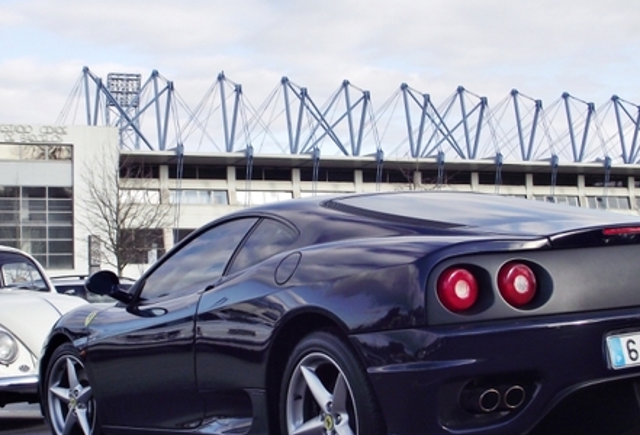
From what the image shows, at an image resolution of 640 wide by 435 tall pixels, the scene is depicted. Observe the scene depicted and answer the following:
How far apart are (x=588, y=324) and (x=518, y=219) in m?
0.74

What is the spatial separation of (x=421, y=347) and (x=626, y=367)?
0.72 m

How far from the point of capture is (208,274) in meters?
5.28

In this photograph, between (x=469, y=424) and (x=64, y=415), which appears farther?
(x=64, y=415)

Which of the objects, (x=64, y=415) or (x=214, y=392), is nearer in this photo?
(x=214, y=392)

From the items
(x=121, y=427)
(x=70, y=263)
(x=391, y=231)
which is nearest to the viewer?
(x=391, y=231)

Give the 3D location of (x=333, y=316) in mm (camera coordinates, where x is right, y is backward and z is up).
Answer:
(47, -4086, -360)

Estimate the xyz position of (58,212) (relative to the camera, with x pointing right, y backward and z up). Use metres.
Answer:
(-17.96, -77.59, 0.35)

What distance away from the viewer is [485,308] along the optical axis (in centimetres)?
382

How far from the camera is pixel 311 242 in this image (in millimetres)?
4706

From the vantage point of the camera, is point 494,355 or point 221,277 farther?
point 221,277

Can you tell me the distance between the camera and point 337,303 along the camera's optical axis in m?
4.09

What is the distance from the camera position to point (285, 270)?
452cm

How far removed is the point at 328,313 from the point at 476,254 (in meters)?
0.59

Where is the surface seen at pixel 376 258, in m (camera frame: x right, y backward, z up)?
(0.20, -4.07, -0.15)

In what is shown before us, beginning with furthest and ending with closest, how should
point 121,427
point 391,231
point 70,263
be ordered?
1. point 70,263
2. point 121,427
3. point 391,231

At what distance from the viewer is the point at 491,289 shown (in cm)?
385

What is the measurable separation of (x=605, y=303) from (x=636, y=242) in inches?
12.8

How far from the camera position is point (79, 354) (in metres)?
6.07

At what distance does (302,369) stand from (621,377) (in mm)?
1167

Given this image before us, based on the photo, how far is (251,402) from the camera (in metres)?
4.59

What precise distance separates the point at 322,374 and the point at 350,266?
44 cm

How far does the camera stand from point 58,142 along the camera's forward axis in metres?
77.9
